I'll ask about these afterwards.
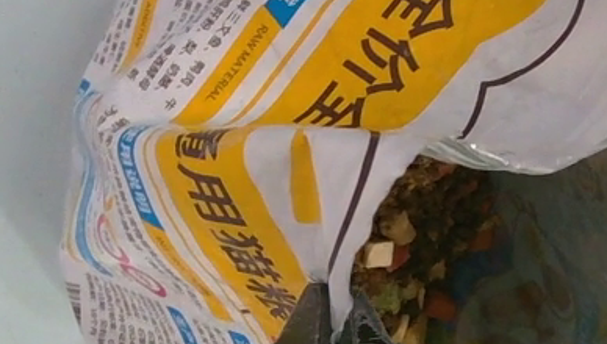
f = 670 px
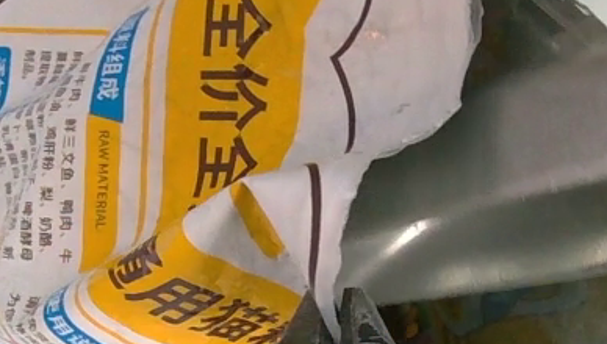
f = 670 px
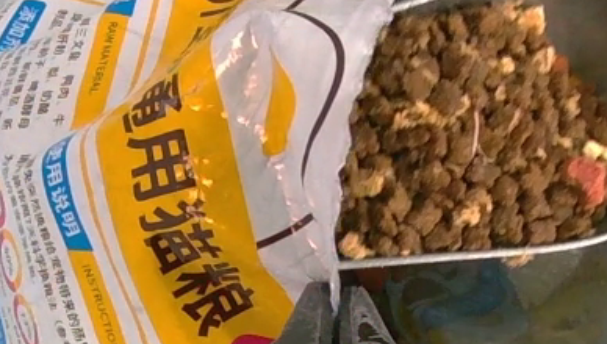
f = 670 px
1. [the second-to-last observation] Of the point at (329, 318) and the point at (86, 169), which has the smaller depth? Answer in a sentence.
The point at (329, 318) sits closer.
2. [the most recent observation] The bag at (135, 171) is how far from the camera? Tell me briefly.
Looks like 165 mm.
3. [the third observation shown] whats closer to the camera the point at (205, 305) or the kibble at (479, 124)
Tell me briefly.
The point at (205, 305).
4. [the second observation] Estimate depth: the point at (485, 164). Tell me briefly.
Close to 137 mm.
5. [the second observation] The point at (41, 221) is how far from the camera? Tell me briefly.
185 mm.
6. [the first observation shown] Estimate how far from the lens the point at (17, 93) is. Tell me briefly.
Around 441 mm.
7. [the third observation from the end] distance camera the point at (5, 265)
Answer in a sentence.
It's roughly 469 mm from the lens.
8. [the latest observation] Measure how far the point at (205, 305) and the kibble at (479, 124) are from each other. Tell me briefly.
Roughly 95 mm in a straight line.
